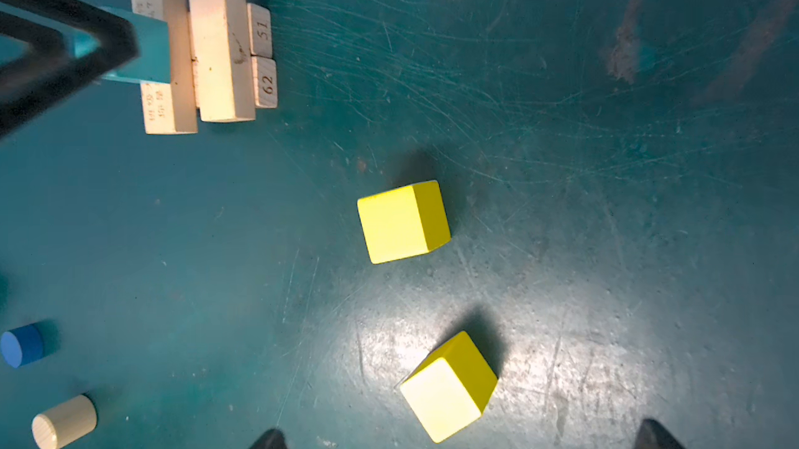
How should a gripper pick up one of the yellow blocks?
Line the fingers up with two opposite flat sides of the block, then close them gently and lift straight up.

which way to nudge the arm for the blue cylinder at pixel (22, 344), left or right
I'd say left.

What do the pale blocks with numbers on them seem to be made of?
They seem to be made of wood.

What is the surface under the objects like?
It is a dark teal surface with many scratches and a shiny patch of reflected light.

